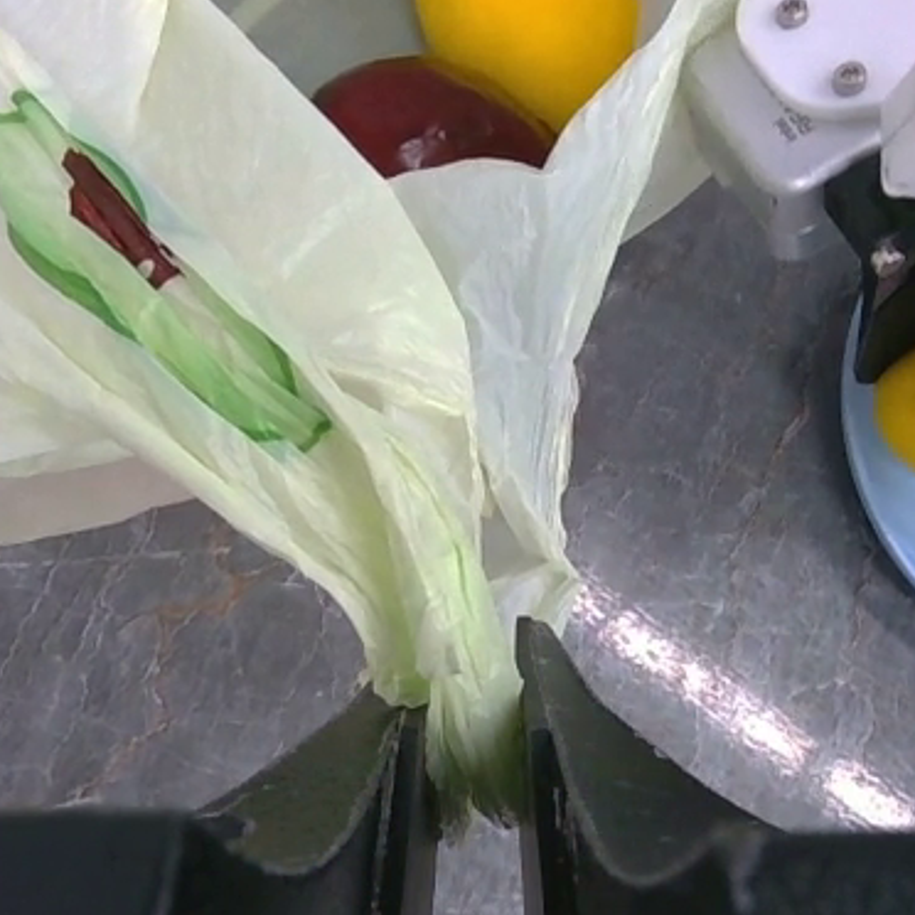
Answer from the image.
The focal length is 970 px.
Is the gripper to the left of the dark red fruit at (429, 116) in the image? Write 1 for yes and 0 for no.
0
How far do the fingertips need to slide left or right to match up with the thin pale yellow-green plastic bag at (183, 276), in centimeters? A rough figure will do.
4 centimeters to the left
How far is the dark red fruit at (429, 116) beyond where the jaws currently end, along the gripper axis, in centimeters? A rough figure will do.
Around 21 centimeters
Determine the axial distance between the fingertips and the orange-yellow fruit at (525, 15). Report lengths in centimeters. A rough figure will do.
Around 24 centimeters
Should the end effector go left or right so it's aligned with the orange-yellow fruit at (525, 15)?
Right
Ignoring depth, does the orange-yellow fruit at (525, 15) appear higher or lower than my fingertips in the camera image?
Higher
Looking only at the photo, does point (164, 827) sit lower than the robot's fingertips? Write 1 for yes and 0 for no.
1
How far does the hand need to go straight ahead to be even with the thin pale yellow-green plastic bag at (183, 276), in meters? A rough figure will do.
Around 0.03 meters
